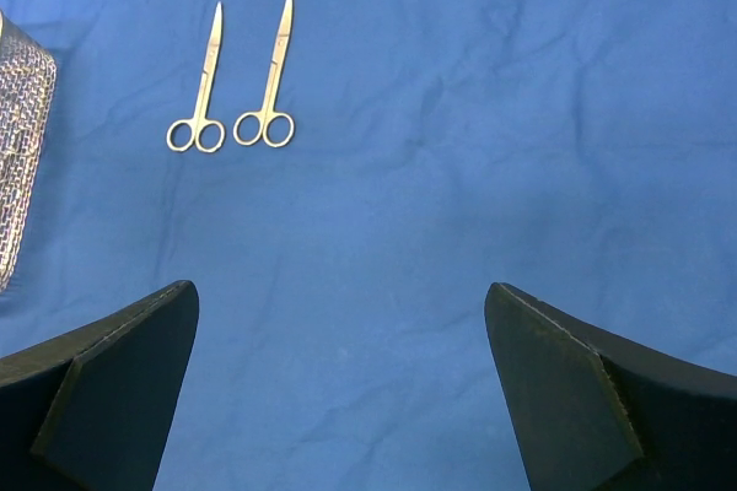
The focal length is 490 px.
To reach the blue cloth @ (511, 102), the hand has to go right.
With respect to the fingers, the instrument @ (198, 124) is located on the left.
Along the gripper's pointing direction, the blue cloth lies ahead of the fingertips by twenty centimetres.
Looking down the gripper's axis, the fingertips are behind the instrument @ (198, 124) by twenty-four centimetres.
